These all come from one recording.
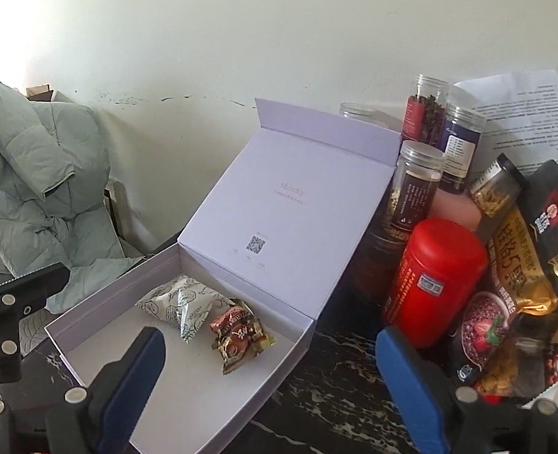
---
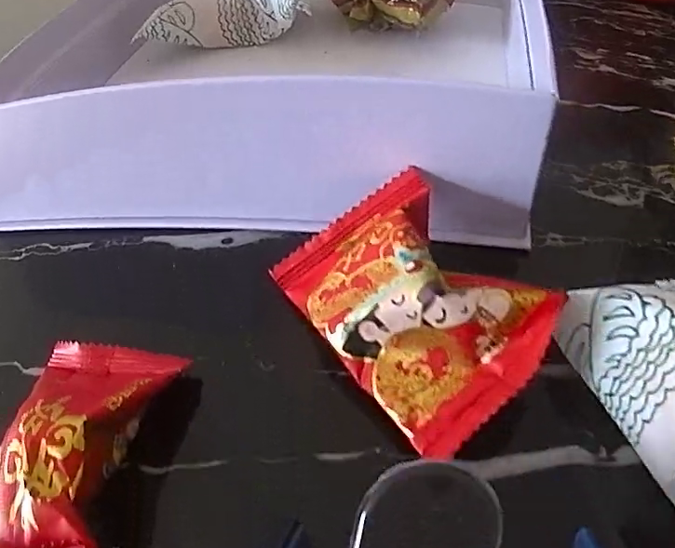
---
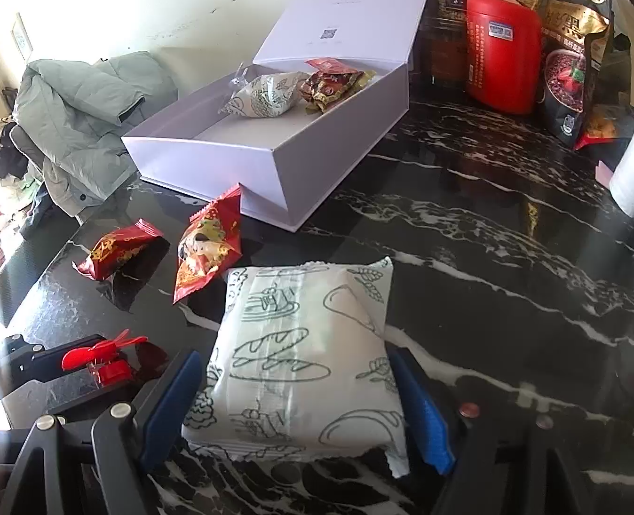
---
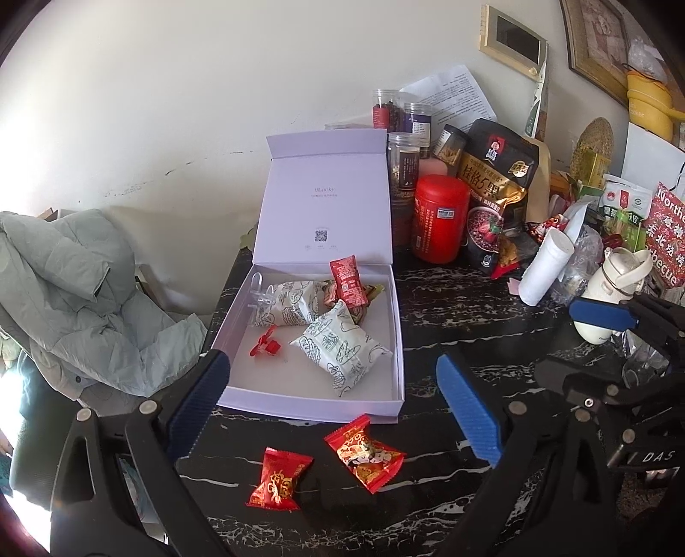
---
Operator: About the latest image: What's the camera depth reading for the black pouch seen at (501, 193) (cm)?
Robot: 37.8 cm
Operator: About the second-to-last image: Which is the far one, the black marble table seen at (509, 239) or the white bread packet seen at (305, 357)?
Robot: the black marble table
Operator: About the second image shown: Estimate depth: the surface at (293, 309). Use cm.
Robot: 17.5 cm
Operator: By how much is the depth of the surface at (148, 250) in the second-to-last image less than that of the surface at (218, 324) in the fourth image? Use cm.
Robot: 19.5 cm
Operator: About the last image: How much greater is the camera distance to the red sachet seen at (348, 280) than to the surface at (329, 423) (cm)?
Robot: 9.6 cm
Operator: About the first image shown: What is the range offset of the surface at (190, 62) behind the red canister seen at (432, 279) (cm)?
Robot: 27.8 cm
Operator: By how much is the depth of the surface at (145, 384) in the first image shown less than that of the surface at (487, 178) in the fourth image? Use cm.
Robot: 31.4 cm
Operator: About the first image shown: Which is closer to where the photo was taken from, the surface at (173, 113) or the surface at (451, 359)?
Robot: the surface at (451, 359)
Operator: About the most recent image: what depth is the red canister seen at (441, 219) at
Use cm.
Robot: 41.9 cm
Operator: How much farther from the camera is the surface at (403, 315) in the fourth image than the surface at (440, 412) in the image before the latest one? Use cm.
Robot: 31.8 cm
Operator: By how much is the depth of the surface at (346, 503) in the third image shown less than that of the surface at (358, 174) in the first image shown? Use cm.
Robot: 31.9 cm
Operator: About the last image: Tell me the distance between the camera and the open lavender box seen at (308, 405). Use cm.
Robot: 24.1 cm
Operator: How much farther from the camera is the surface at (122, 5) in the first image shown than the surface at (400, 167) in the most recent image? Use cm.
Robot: 15.1 cm
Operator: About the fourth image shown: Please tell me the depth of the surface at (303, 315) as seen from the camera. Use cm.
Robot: 35.8 cm
